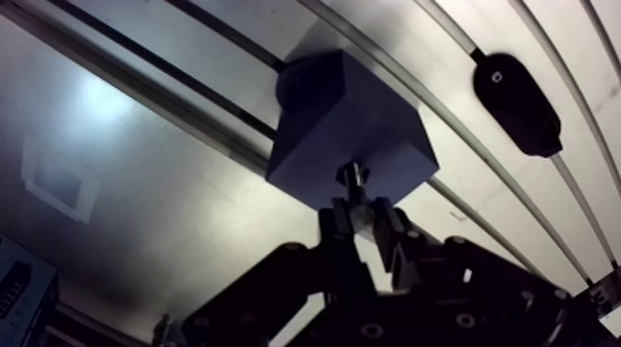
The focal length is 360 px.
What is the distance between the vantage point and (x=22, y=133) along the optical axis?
10.77 inches

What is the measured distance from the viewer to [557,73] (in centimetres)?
21.2

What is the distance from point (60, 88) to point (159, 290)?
0.29m

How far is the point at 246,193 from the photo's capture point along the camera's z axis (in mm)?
300

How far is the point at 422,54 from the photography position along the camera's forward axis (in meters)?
0.22

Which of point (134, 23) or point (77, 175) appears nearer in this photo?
point (134, 23)

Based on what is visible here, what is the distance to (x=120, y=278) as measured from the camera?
1.363 feet

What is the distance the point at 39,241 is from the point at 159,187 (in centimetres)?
26.1

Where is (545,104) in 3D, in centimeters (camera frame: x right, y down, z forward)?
(19.2, -5.6, 22.0)

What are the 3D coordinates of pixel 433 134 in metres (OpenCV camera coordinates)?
(0.106, -0.033, 0.260)

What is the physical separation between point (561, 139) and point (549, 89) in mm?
55

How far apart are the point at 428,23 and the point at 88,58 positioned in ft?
0.83

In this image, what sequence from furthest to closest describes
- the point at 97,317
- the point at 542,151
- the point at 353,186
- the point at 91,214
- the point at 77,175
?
the point at 97,317 > the point at 91,214 > the point at 77,175 > the point at 542,151 > the point at 353,186

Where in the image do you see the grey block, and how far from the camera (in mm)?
(356, 120), 181 mm

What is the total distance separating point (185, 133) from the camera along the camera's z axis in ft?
0.86

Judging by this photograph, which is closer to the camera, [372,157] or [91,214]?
[372,157]

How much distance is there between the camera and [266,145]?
0.28 m

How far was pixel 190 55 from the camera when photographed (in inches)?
9.25
